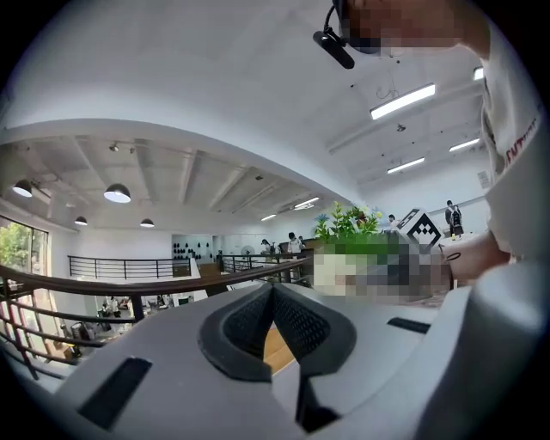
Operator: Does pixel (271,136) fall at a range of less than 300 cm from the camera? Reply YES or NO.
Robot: YES
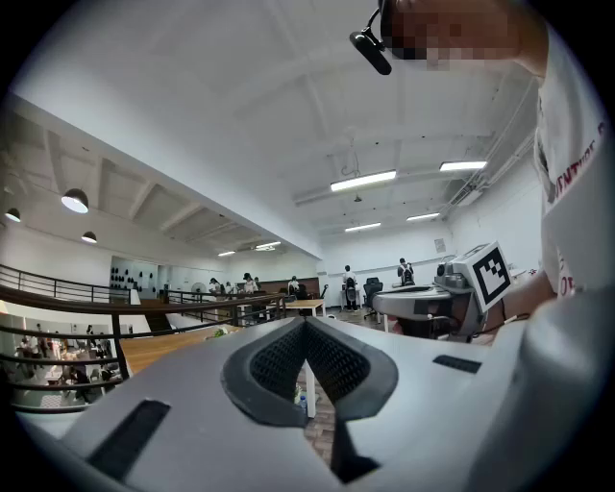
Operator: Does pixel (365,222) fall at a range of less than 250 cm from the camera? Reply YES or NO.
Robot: NO
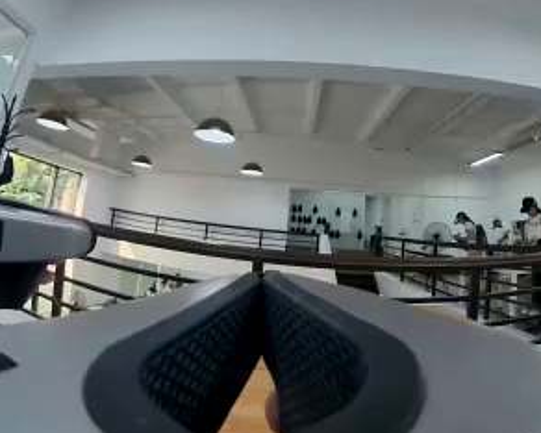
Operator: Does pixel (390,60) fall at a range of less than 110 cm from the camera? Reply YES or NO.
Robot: NO
